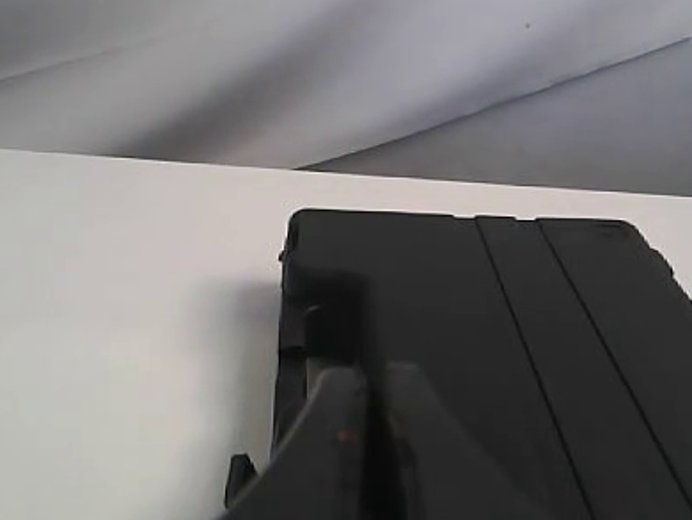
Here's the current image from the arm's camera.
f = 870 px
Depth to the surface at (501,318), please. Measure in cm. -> 40.8cm
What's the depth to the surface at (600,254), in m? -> 0.473m
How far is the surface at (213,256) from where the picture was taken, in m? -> 0.574m
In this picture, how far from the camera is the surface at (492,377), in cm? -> 36.4cm
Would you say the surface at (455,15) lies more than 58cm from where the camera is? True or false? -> true
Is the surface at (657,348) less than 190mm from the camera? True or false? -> false
